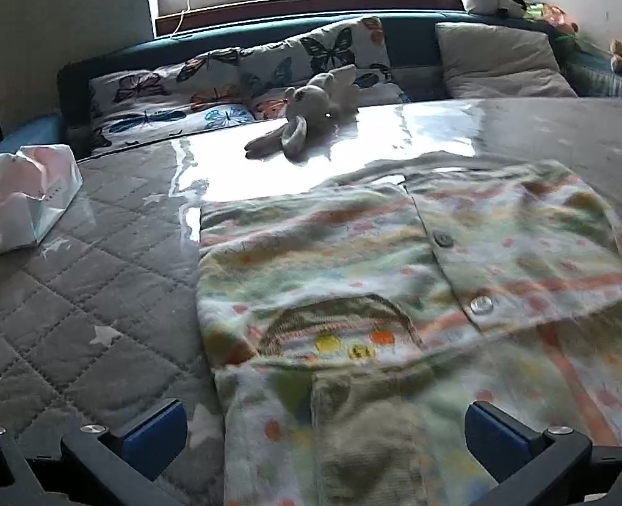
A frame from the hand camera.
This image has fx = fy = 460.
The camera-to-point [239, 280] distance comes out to 11 inches.
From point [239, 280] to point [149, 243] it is 4 inches.
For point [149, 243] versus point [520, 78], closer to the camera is point [149, 243].
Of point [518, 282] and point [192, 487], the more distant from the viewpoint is point [518, 282].
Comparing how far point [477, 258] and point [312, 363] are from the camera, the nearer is point [312, 363].
